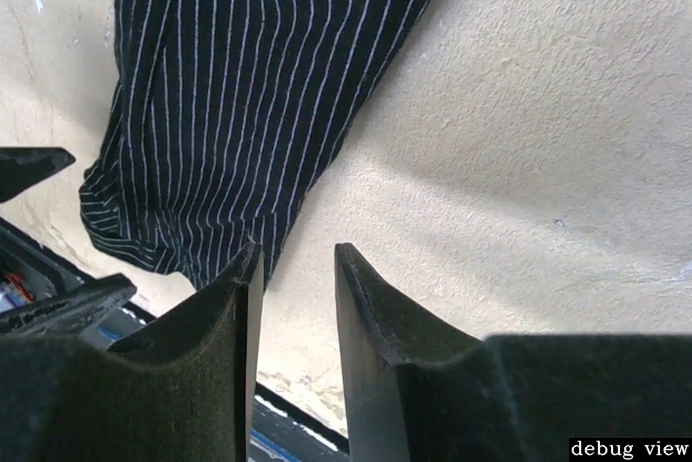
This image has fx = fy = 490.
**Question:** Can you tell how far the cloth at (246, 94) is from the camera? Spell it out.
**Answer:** sixteen centimetres

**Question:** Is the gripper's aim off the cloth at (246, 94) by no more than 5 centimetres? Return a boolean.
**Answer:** true

